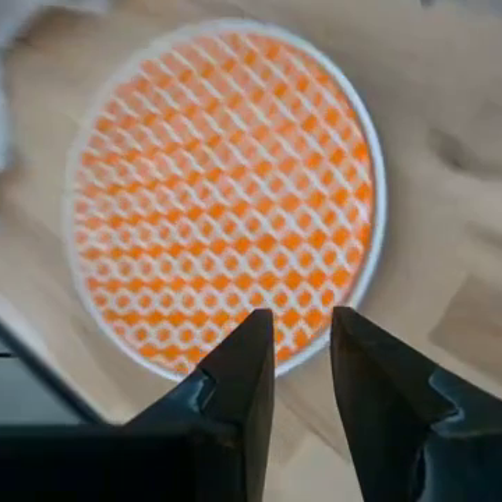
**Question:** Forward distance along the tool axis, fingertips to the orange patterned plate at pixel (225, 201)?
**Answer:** Approximately 7.1 inches.

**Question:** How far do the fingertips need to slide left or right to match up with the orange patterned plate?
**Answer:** Left by 1.5 inches.

